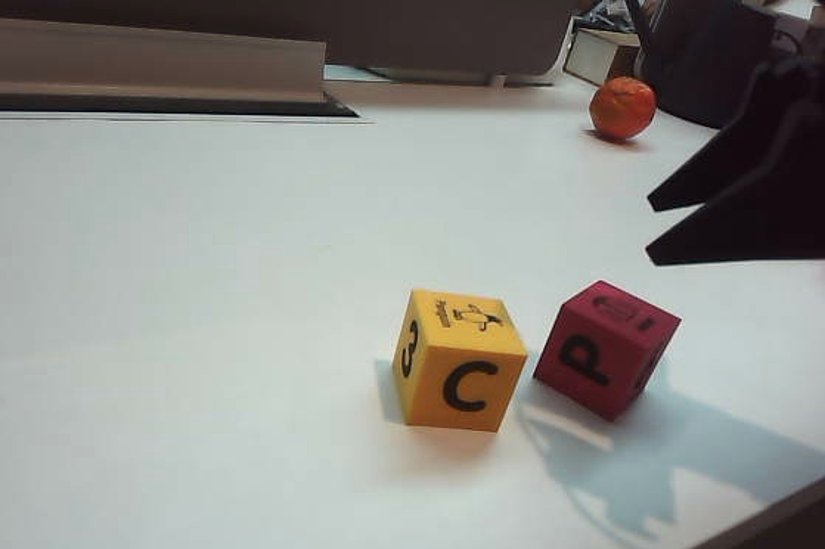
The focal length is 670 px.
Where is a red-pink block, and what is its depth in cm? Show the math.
Location: (608, 338)
Edges: (574, 399), (631, 296)
Span in pixels = √((631 − 574)² + (399 − 296)²) = 118 px
Physical span ≈ 6.8 cm
Depth = focal length × physical span / span in pixels = 670 × 6.8 / 118 = 38.6 cm
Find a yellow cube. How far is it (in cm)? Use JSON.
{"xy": [461, 353], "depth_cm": 31.6}
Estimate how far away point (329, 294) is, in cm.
43.0
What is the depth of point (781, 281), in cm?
58.4
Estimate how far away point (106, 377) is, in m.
0.328
